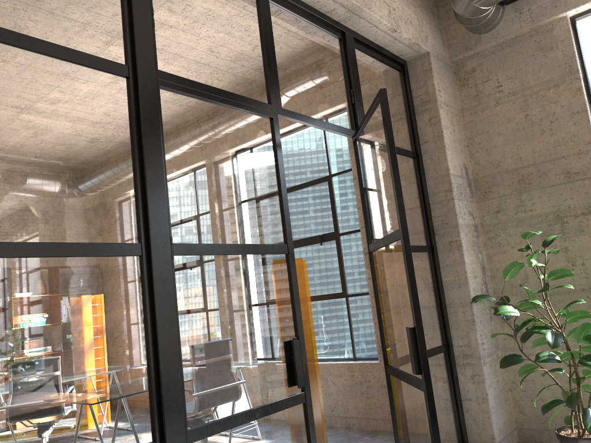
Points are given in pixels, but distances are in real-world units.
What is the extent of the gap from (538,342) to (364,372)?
1874mm

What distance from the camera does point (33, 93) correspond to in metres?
1.83

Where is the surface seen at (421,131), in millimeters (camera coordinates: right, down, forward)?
(1015, -730, 4139)

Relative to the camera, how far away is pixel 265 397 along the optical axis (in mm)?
2395

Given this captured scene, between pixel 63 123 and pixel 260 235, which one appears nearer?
pixel 63 123

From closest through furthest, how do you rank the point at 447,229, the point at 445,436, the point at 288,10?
1. the point at 288,10
2. the point at 445,436
3. the point at 447,229

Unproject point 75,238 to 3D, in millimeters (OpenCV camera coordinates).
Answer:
(-794, 61, 1846)

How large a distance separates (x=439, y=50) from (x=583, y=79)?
1114mm

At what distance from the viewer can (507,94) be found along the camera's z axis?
4.14m

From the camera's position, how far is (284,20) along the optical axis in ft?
10.1

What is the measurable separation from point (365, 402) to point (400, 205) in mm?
2948

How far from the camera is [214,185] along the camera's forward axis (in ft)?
7.89

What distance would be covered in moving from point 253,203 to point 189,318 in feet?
2.29

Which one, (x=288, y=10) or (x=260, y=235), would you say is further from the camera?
(x=288, y=10)

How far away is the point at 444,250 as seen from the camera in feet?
13.0

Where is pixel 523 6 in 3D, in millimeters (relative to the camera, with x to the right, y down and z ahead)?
(1789, -1689, 4022)

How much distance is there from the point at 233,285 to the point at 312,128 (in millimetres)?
3447

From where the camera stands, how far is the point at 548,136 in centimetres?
392

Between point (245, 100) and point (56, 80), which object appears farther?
point (245, 100)

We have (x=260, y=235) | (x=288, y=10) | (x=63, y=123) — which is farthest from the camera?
(x=288, y=10)

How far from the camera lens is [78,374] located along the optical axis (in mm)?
1761

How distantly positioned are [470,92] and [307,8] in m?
1.79

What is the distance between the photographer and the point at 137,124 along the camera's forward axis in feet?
6.98
